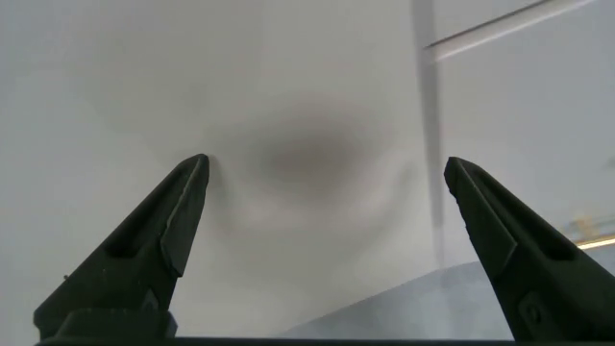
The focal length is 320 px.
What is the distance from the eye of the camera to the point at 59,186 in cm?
15.2

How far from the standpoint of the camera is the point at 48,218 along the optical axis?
0.561 ft

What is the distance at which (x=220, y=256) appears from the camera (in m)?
0.239

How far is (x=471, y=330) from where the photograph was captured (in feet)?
1.724

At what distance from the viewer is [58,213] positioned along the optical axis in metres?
0.169

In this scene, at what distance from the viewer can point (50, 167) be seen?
0.140 meters

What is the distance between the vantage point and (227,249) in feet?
0.761

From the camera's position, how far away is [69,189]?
15.4cm
